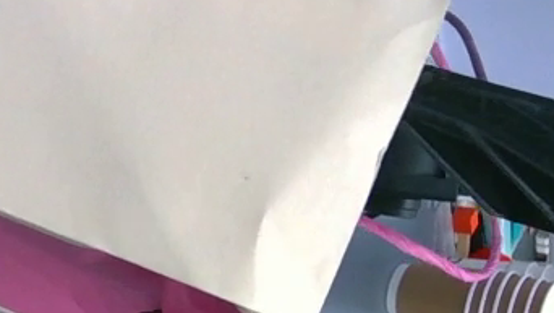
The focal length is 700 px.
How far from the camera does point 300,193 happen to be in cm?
11.2

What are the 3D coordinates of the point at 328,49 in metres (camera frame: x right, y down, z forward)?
(0.007, -0.016, 0.114)

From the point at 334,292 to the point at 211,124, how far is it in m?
0.605

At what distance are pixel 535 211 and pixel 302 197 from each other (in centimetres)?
9.5

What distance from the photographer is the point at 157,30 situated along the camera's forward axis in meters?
0.105

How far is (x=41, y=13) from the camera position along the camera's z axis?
0.342 ft

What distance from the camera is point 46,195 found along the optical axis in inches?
4.04

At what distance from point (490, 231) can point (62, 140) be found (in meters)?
0.925

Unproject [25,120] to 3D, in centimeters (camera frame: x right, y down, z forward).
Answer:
(-3.8, -0.6, 10.3)

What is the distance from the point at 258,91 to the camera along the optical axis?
112 millimetres

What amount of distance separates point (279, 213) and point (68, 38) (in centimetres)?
4.2

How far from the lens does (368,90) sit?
11.4 cm

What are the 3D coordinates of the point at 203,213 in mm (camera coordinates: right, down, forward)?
(-12, 9, 109)

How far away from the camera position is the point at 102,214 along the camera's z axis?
0.102m

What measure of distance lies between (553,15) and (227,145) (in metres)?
0.711

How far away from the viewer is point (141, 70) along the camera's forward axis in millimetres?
104

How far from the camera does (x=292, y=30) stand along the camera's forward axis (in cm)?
11.4
